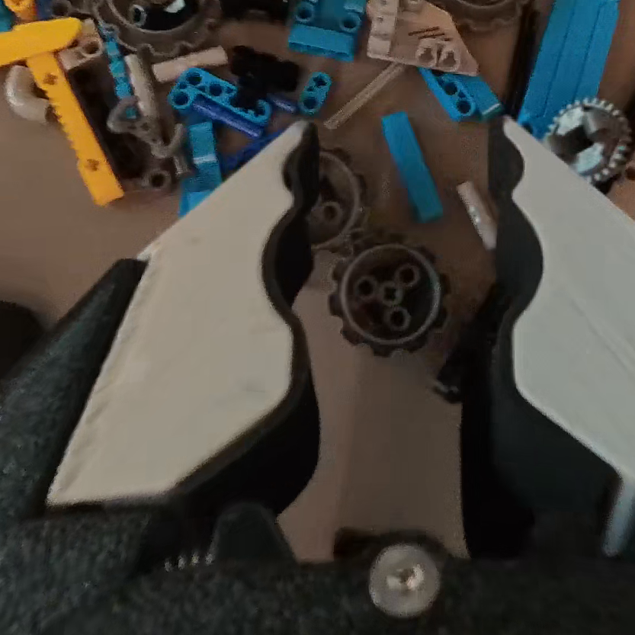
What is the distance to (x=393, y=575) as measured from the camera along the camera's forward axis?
0.059 meters

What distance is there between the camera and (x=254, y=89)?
0.194 metres

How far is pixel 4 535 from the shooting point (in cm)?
7.0

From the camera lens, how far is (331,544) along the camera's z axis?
205 millimetres

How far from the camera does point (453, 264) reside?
8.07 inches

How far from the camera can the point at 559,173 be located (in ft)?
0.340
